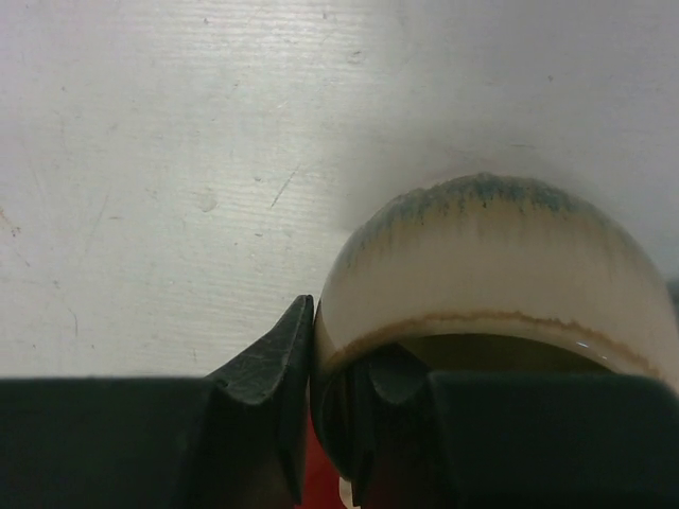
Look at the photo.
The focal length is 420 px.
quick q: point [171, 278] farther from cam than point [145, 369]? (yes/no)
no
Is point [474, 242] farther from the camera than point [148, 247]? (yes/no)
no
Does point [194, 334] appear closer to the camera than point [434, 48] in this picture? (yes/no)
no
